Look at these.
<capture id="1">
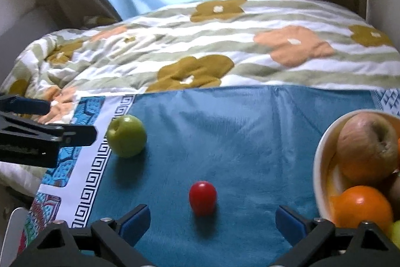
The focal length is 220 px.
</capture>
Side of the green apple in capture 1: left.
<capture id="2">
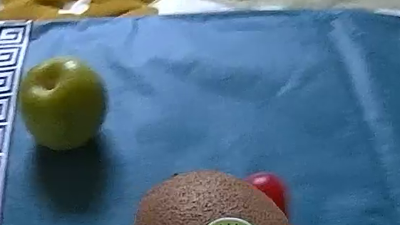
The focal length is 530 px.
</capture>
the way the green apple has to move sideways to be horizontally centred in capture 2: right.
